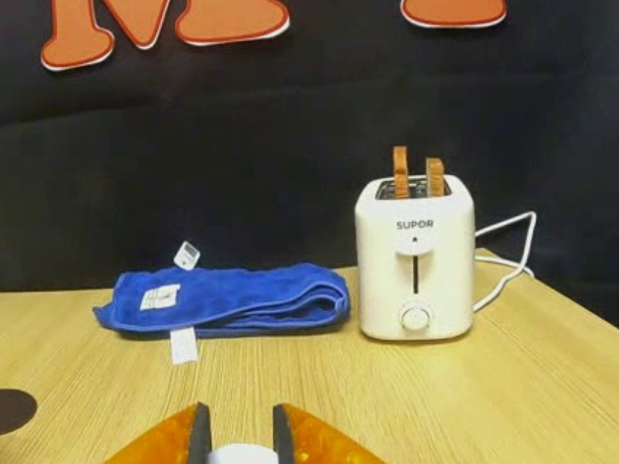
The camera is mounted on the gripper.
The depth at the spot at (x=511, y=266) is 25.1 inches.
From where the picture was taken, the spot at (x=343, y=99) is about 23.7 inches away.
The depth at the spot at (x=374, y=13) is 21.8 inches.
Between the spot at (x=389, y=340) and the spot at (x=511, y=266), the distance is 10.5 inches.
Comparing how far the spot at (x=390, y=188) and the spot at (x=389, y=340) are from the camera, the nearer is the spot at (x=389, y=340).
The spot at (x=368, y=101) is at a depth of 23.7 inches.
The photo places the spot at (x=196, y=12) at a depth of 21.7 inches.
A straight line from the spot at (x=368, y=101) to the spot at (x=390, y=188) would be 5.4 inches long.
